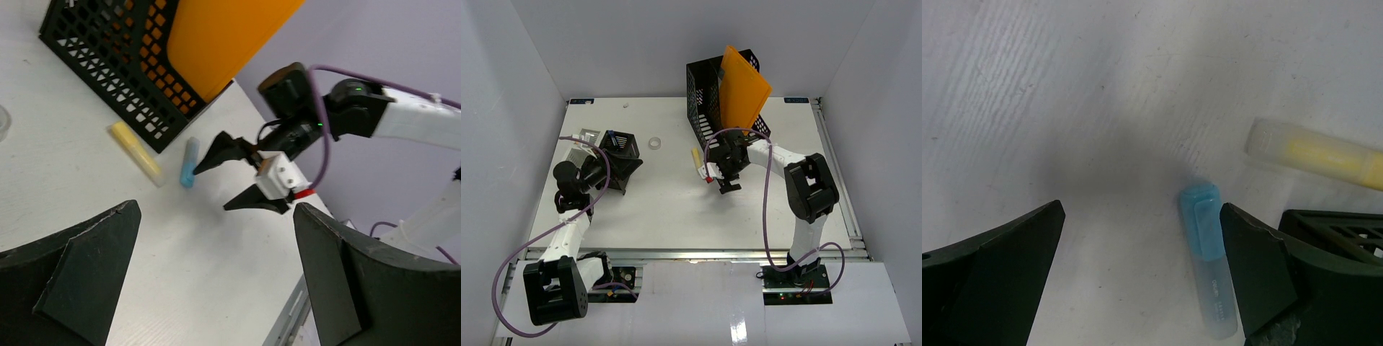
The sideways correction needed to align the end effector with the blue highlighter at column 1210, row 252 is 41 mm right.
